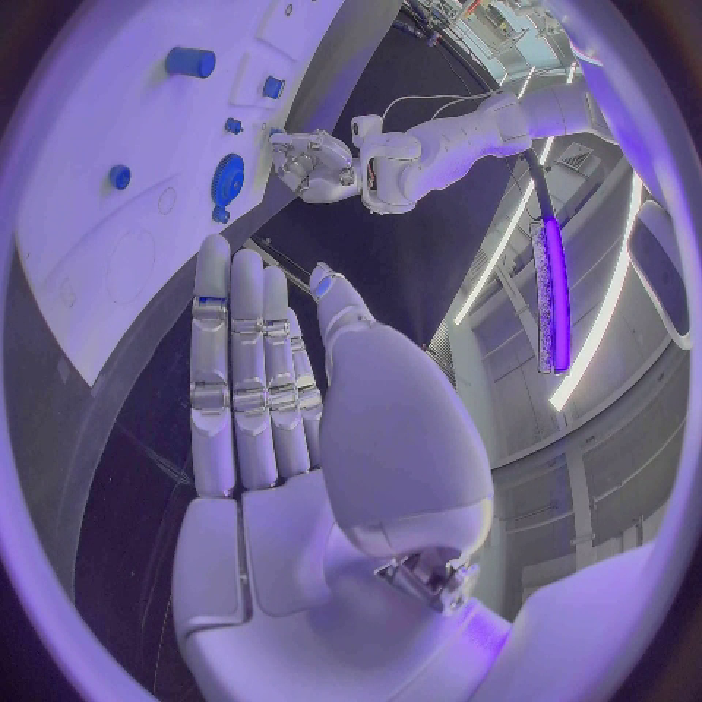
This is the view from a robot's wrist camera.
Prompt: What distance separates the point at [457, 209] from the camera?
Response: around 3.3 feet

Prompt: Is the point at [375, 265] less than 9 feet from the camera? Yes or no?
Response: yes

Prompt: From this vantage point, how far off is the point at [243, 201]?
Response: around 1.0 feet

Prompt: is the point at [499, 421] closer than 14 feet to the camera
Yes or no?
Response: yes

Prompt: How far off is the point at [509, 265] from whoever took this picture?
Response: around 8.4 feet

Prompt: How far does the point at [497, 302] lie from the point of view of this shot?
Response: around 8.3 feet

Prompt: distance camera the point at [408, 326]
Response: around 4.6 feet

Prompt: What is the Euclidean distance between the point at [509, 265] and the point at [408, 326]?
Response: around 9.3 feet

